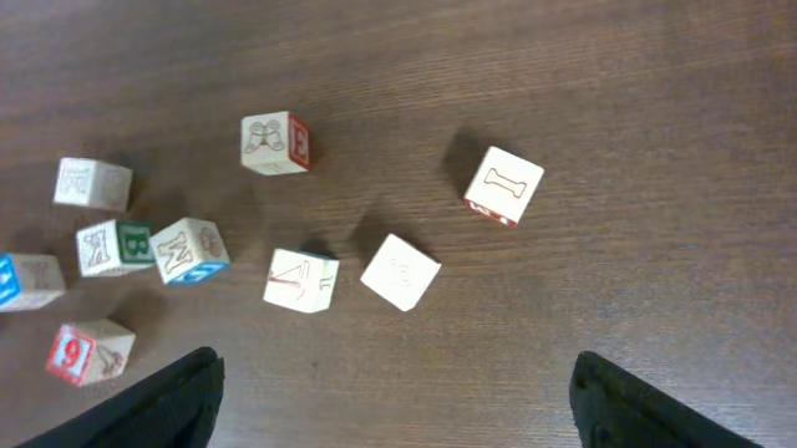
Prompt: Test item: indicate whether the pale cube at 31,279 is located left or right of the gripper.
Response: Left

Prompt: Test item: indicate whether the blue-marked block at 206,269 is located left or right of the gripper.
Response: Left

Prompt: Test item: indicate whether the sketch cube at 275,135 is located left or right of the gripper.
Response: Left

